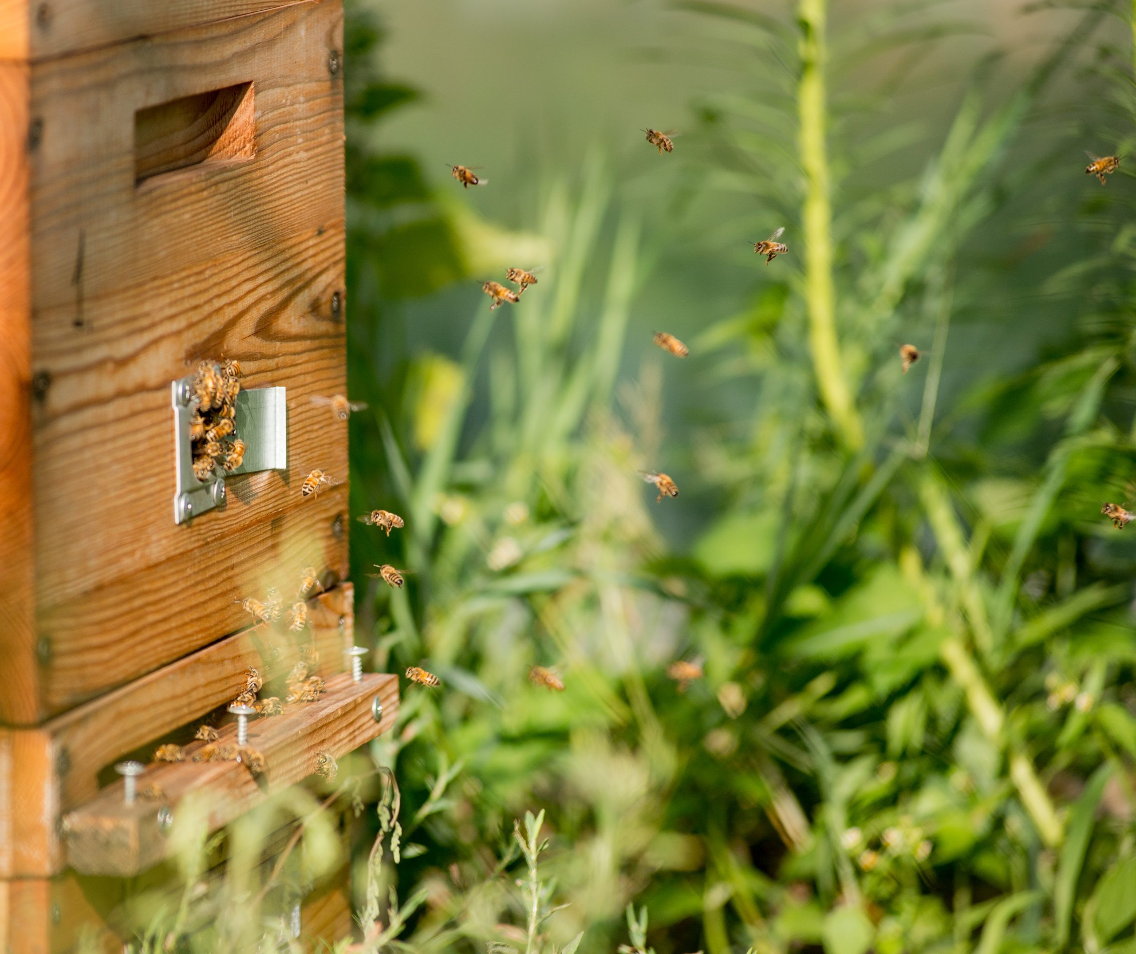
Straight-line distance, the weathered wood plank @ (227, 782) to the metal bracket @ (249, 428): thirteen centimetres.
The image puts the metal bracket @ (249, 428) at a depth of fifty-nine centimetres.
